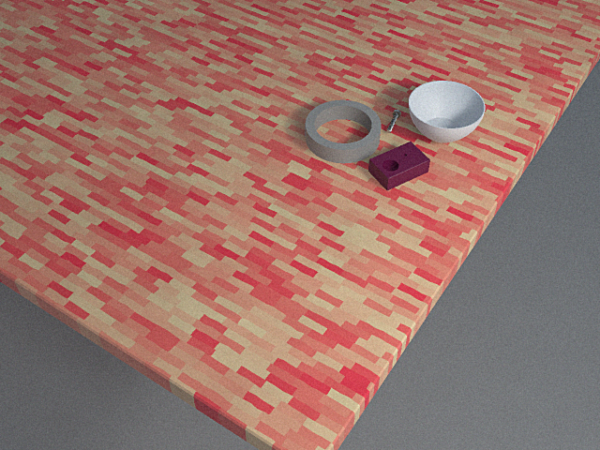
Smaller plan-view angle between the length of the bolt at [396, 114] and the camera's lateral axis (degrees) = 69
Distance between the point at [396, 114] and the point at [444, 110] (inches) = 2.7
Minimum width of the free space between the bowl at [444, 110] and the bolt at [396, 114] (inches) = 1.0
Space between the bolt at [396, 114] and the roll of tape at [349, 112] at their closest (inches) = 0.4
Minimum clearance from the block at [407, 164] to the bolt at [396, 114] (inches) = 1.7
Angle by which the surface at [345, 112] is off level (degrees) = 90
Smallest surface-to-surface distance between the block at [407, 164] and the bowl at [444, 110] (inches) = 0.8
